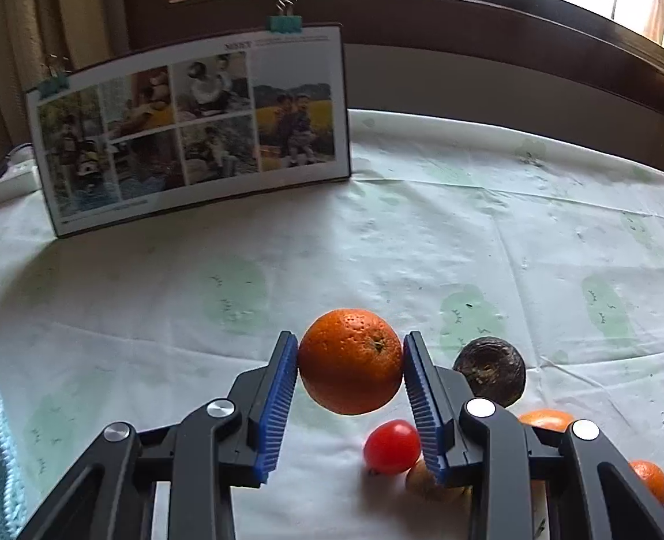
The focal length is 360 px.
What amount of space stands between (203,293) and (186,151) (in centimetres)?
12.8

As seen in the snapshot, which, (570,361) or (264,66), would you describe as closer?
(570,361)

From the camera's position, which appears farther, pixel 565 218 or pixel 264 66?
pixel 565 218

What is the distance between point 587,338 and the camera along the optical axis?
19.8 cm

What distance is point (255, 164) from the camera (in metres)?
0.293

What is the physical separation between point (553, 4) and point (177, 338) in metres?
0.903

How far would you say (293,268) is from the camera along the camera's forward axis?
0.804 ft

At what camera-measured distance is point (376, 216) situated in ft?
0.934

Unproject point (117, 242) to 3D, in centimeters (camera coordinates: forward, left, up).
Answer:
(26.2, 18.3, 2.1)

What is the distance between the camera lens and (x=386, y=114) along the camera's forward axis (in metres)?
0.369

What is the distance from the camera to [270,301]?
22.5cm

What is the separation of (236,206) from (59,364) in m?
0.193

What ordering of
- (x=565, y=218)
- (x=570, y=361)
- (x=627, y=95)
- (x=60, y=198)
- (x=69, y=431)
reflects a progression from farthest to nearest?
(x=627, y=95)
(x=565, y=218)
(x=60, y=198)
(x=570, y=361)
(x=69, y=431)

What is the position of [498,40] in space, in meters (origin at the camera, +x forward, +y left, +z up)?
(0.516, -0.314, 0.434)

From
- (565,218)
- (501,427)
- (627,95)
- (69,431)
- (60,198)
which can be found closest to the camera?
(501,427)

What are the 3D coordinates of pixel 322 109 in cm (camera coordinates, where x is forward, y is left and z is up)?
(28.6, 0.9, 13.9)

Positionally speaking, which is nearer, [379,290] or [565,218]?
[379,290]

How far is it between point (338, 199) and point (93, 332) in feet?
0.728

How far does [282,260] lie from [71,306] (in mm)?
169

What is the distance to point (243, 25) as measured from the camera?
54.4cm

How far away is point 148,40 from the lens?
55.7 cm

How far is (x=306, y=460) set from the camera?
0.512 feet

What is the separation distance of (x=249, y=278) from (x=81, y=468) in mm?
187
